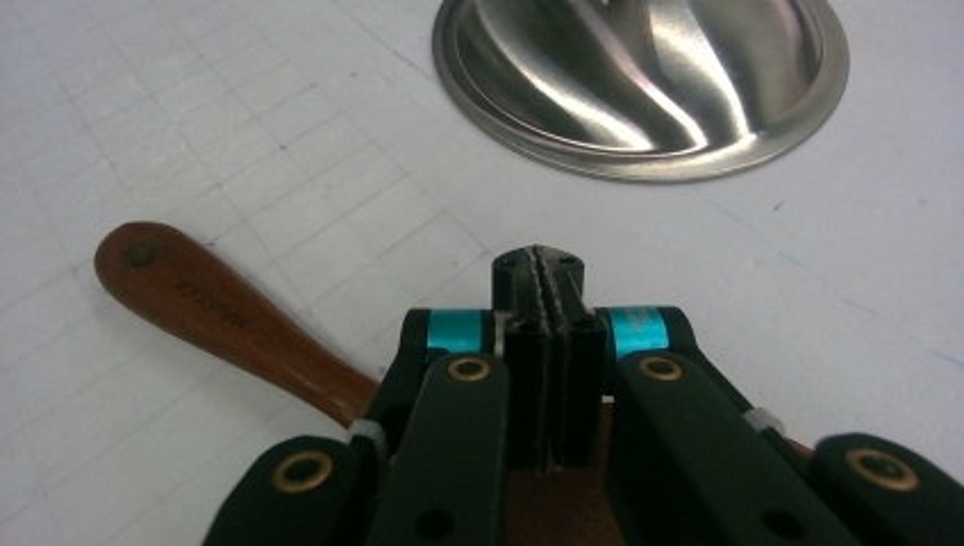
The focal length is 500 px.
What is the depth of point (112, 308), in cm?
13.7
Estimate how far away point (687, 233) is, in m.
0.139
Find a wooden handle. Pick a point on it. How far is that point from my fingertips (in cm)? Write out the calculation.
Where the fingertips would meet: at (520, 301), depth ≈ 11.2 cm
Wooden handle: at (164, 278), depth ≈ 12.5 cm
Ahead = object depth − fingertip depth = 12.5 − 11.2 = 1.3 cm
Right of the fingertips ≈ -8.9 cm
Down from the fingertips ≈ -0.5 cm
Distance = √(ahead² + right² + down²) = √(1.3² + (-8.9)² + (-0.5)²) = 9.0 cm
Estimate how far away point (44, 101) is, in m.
0.185
